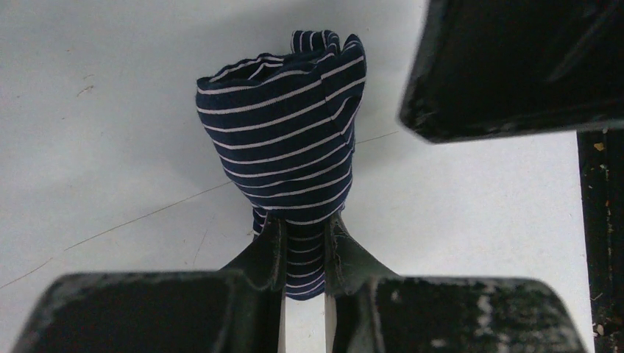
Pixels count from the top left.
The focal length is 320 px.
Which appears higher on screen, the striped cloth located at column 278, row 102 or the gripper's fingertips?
the striped cloth located at column 278, row 102

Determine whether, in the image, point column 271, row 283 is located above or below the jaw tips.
below

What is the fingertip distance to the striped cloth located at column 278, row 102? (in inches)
2.5

